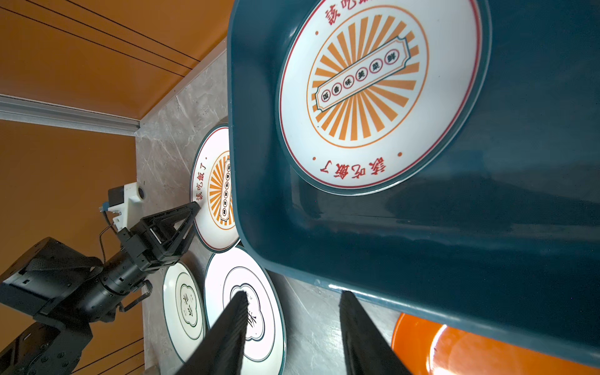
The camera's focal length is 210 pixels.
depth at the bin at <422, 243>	0.158 meters
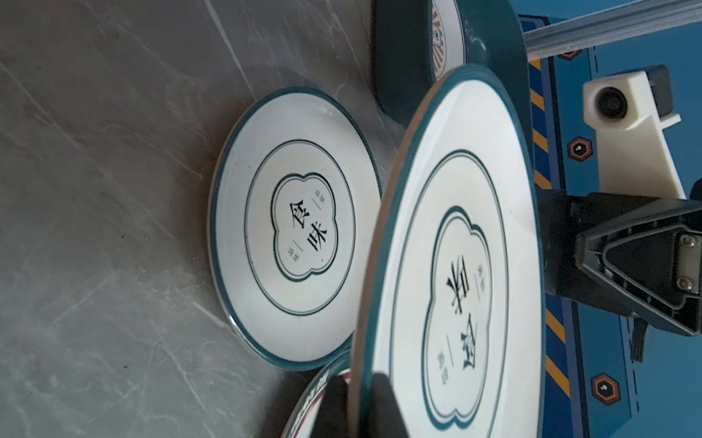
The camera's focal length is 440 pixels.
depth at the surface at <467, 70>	0.138 meters
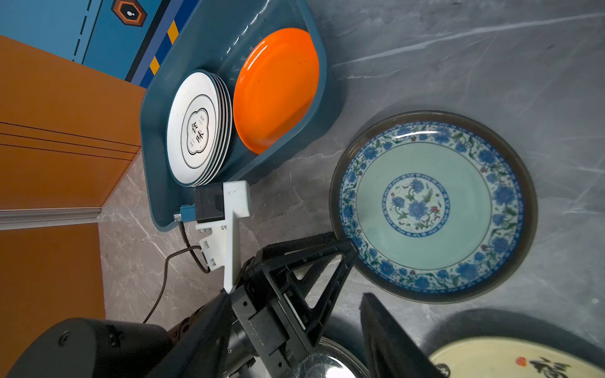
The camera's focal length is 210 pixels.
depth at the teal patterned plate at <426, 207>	0.192 meters
